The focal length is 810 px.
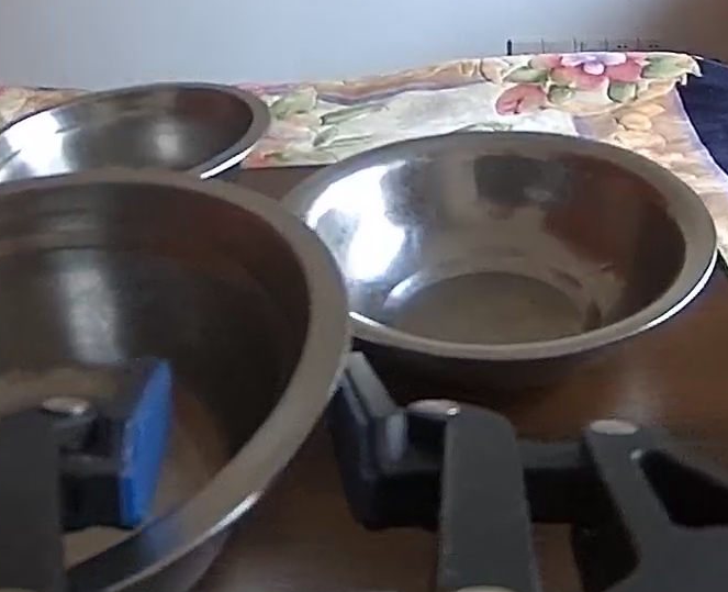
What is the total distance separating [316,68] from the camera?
2034 millimetres

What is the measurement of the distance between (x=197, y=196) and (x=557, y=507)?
4.61 inches

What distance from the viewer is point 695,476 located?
0.080 metres

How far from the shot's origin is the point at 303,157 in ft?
3.526

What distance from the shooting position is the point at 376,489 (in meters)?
0.094

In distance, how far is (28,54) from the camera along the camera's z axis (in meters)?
2.064

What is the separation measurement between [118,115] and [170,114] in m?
0.026

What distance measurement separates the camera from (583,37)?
1.928 m

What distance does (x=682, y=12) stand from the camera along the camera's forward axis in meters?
1.863

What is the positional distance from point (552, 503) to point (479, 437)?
12 mm

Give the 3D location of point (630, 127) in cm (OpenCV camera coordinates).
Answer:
(36.8, -21.8, 104.6)

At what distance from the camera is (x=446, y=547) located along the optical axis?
6.8 cm

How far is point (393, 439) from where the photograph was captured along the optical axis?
9.5 cm

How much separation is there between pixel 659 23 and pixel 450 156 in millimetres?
1884

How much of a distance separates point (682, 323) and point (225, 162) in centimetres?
16.8

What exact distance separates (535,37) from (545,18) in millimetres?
57

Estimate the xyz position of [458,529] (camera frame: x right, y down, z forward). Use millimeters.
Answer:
(9, 21, 71)

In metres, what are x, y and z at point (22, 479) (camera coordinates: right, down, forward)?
(-0.033, 0.019, 0.074)
